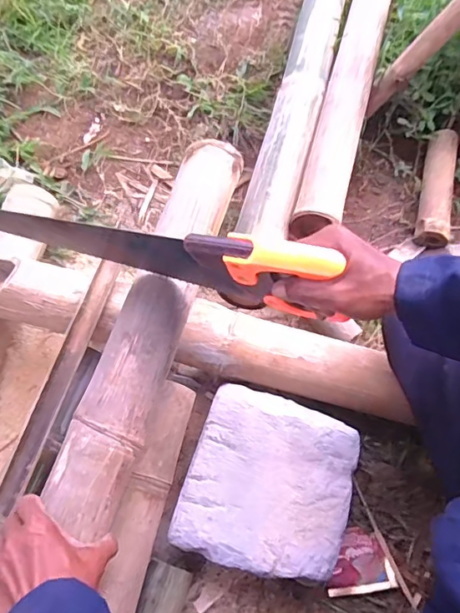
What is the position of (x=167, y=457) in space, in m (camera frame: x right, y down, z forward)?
(-0.074, 0.178, 0.581)

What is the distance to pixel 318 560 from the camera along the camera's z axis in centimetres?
55.6

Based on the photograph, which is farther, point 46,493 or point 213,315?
point 213,315

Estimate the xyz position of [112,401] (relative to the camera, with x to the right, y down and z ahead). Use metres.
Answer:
(-0.120, 0.097, 0.499)

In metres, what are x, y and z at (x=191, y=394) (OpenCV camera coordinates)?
(-0.049, 0.113, 0.629)

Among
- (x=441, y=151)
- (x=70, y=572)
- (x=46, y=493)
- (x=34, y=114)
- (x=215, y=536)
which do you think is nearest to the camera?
(x=70, y=572)

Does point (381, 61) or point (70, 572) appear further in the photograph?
point (381, 61)

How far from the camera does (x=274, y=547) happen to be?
558mm

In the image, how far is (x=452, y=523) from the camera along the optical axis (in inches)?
13.82

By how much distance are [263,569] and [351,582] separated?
145 millimetres

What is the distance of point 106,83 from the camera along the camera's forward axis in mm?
1010

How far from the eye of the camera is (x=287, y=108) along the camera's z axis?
0.83 meters

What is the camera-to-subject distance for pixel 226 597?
61.9cm

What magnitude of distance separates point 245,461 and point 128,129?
0.69 m

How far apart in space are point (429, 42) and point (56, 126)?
2.264ft

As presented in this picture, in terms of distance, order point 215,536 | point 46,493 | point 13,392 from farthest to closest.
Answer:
point 13,392 → point 215,536 → point 46,493

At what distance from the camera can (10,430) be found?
701 millimetres

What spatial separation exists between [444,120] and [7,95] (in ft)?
2.77

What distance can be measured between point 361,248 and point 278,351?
261mm

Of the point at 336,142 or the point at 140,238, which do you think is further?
the point at 336,142

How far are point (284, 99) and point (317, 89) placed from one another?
59mm

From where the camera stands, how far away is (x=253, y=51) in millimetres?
1021

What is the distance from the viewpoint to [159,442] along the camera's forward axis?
0.58 m
